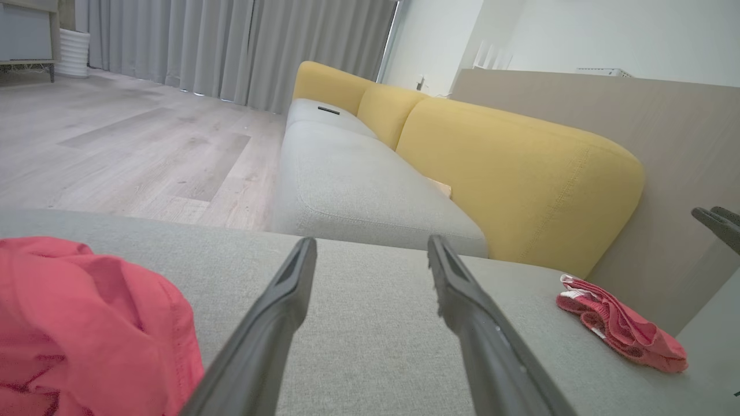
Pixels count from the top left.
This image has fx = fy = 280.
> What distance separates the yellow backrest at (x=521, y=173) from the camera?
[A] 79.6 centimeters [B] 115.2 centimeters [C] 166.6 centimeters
A
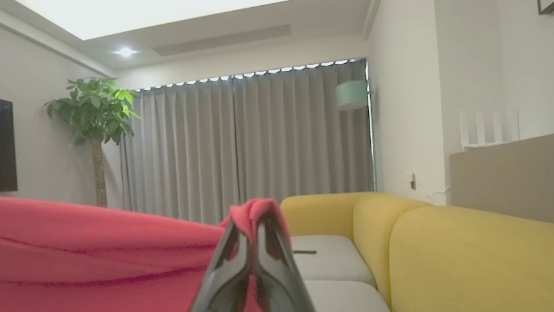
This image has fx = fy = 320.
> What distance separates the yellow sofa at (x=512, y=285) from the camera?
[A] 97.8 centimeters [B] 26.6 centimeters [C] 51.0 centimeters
C
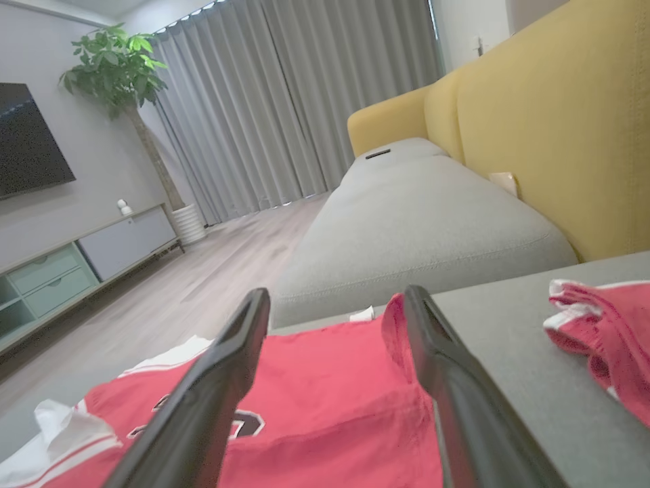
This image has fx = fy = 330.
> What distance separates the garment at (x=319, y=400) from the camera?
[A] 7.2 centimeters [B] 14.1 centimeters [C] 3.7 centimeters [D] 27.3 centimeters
D
